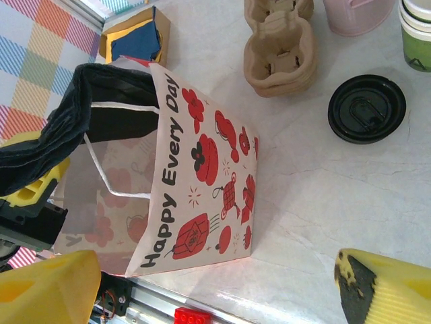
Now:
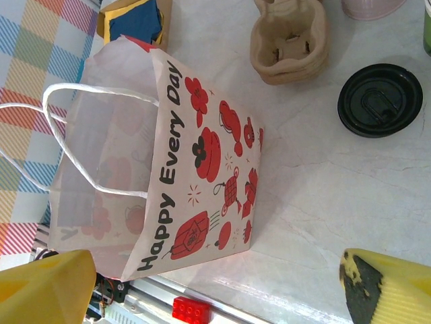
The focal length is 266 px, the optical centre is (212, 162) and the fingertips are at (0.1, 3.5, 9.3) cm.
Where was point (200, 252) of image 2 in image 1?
[201, 254]
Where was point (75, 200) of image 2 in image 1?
[78, 209]
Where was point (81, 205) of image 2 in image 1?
[84, 214]
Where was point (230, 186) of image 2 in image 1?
[228, 191]
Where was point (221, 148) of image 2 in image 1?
[218, 153]
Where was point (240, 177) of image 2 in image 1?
[238, 183]
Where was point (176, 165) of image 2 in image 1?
[176, 167]
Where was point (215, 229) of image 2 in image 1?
[216, 232]
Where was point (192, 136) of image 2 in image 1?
[190, 141]
